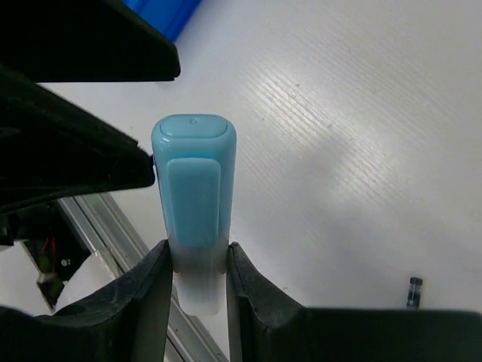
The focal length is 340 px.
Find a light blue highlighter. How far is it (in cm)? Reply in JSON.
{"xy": [194, 145], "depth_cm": 8.9}
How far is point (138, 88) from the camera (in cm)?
44.7
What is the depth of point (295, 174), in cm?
34.7
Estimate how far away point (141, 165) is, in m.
0.10
